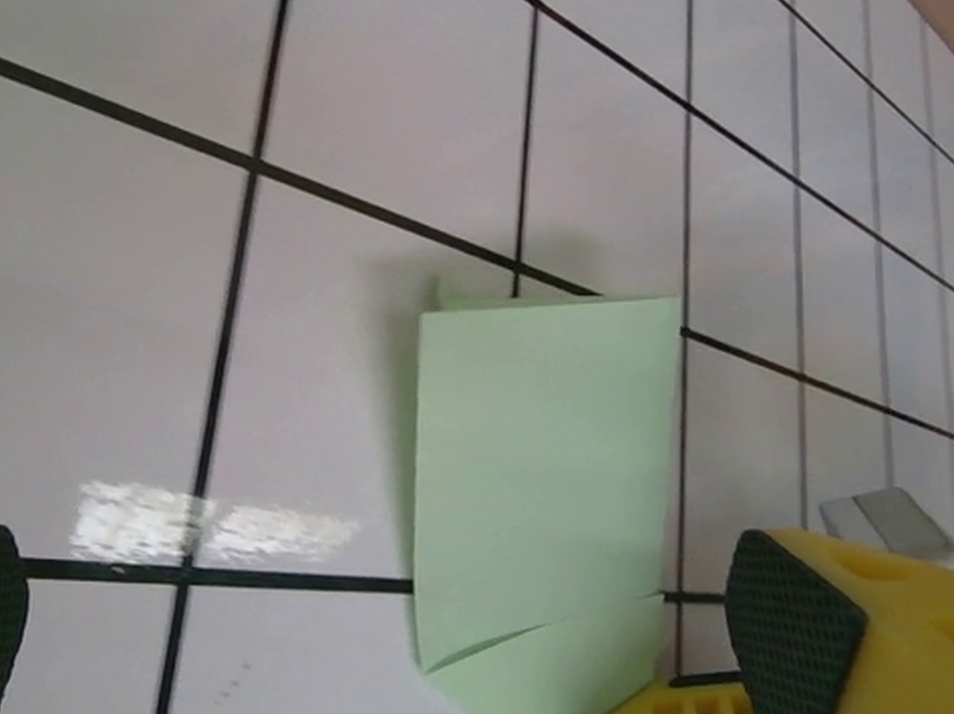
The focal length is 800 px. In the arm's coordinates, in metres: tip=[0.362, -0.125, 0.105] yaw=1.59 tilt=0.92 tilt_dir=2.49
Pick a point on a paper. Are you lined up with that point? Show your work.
Paper: pixel (540, 471)
Spot straight below the gripper: (85, 511)
Error right in the image ≈ 0.139 m
Error up in the image ≈ 0.005 m
Image right, in the arm's axes = (cos(yaw), sin(yaw)) = (cos(1.59), sin(1.59)) = (-0.019, 1.000)
Image up, in the arm's axes = (-sin(yaw), cos(yaw)) = (-1.000, -0.019)
Move = error right × image right + error up × image up = 0.139 × (-0.019, 1.000) + 0.005 × (-1.000, -0.019) = (-0.008, 0.139) m
New position = tip + move = (0.362, -0.125) + (-0.008, 0.139) = (0.354, 0.014) m
Length of the move = √((-0.008)² + 0.139²) = 0.139 m
Lined up (within 0.02 m)? 0.139 ≥ 0.02, so no
